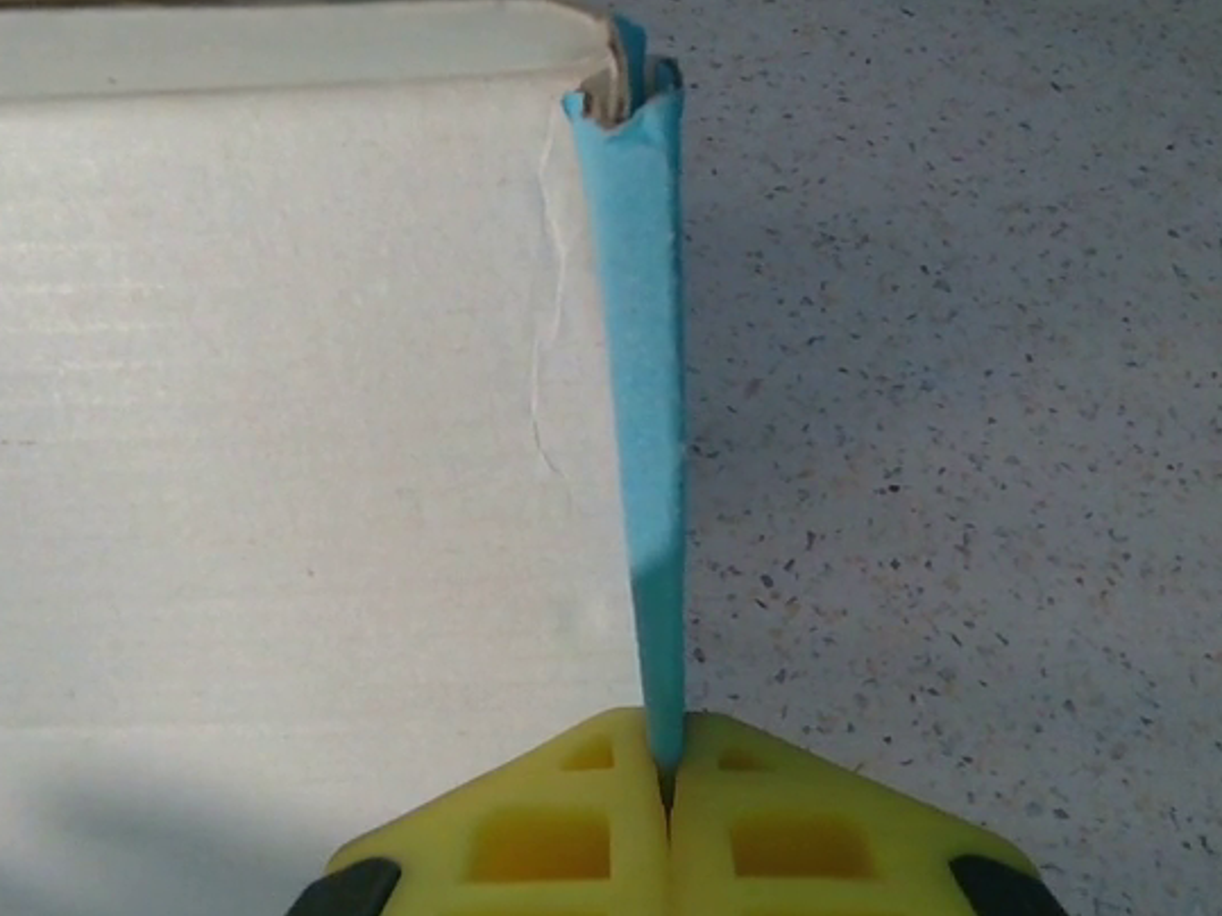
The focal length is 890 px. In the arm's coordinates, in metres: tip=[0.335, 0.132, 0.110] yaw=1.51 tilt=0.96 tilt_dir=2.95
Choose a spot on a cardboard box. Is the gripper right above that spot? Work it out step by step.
Cardboard box: at (304, 277)
Spot straight below the gripper: (585, 836)
Offset right in the image: about -0.042 m
Offset up in the image: about 0.047 m
Image right, in the arm's axes = (cos(yaw), sin(yaw)) = (cos(1.51), sin(1.51)) = (0.061, 0.998)
Image up, in the arm's axes = (-sin(yaw), cos(yaw)) = (-0.998, 0.061)
Move = offset right * image right + offset up * image up = -0.042 * (0.061, 0.998) + 0.047 * (-0.998, 0.061) = (-0.049, -0.039) m
Goal = tip + move = (0.335, 0.132) + (-0.049, -0.039) = (0.286, 0.093) m
Distance to move = sqrt((-0.049)^2 + (-0.039)^2) = 0.063 m
Lined up (within 0.02 m)? 0.063 >= 0.02, so no
